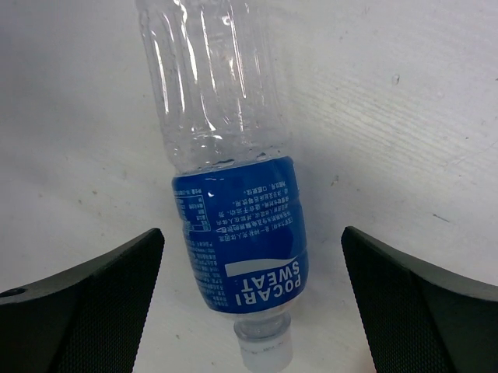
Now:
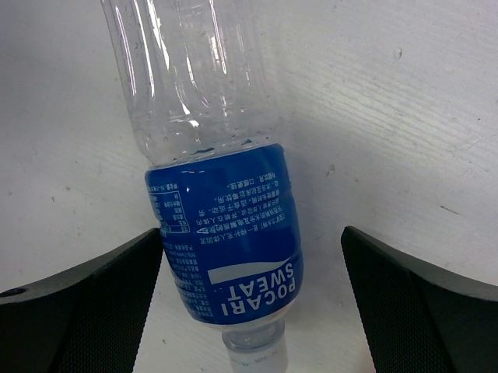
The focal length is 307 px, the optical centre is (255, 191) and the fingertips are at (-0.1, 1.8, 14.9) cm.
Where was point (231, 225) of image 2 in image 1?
[246, 226]
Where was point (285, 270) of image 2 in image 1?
[292, 267]
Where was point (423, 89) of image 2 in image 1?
[418, 111]
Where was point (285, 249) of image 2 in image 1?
[293, 248]
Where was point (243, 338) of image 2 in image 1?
[253, 329]
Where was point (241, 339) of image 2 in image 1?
[251, 329]
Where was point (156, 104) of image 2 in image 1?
[185, 121]
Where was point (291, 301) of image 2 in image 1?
[297, 295]
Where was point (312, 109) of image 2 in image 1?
[319, 126]
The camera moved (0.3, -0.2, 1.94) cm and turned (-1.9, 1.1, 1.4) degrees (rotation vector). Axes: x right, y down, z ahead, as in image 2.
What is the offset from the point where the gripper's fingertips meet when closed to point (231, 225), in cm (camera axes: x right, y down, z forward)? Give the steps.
Same point in image 1: (246, 226)
Lens distortion: small, but the parallax is too slight for a reliable depth
Depth by eye ≈ 11.8 cm
Right of the camera = (x - centre x) * depth / focal length = (231 - 255) * 11.8 / 307 = -0.9 cm
Down from the camera = (y - centre y) * depth / focal length = (225 - 191) * 11.8 / 307 = 1.3 cm
Offset = (right, down, depth) - fingertips = (-0.9, 1.3, 11.8) - (-0.1, 1.8, 14.9) = (-0.8, -0.5, -3.1) cm
If I closed now, would that point be between the fingertips? no
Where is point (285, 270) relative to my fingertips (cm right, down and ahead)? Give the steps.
Same point in image 1: (292, 267)
Lens distortion: small
Without the rotation = (292, 267) rotated by (1.9, -1.1, -1.4) degrees = (287, 255)
Parallax in y = 255 - 270 = -15 px
Pixels from centre = 255 - 191 = 64 px
Depth = (focal length * move down - pixels from centre * move ahead) / parallax = (307 * (-0.2) - 64 * 1.94) / (-15) = (-61.4 - 124.16) / (-15) = -185.56 / (-15) = 12.4 cm
Right of the camera = (x - centre x) * depth / focal length = (285 - 255) * 12.4 / 307 = 1.2 cm
Down from the camera = (y - centre y) * depth / focal length = (270 - 191) * 12.4 / 307 = 3.2 cm
Offset = (right, down, depth) - fingertips = (1.2, 3.2, 12.4) - (-0.1, 1.8, 14.9) = (1.3, 1.4, -2.5) cm
If I closed now, would that point be between the fingertips? maybe
